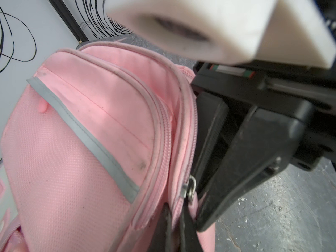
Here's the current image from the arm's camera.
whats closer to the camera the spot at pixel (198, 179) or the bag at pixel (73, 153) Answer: the spot at pixel (198, 179)
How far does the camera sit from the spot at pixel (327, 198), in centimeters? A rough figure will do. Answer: 18 cm
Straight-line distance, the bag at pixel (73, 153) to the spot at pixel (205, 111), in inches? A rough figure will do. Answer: 5 in
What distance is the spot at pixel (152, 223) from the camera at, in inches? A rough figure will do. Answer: 3 in
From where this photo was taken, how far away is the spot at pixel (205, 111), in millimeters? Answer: 88 mm
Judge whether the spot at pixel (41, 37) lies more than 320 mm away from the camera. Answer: yes
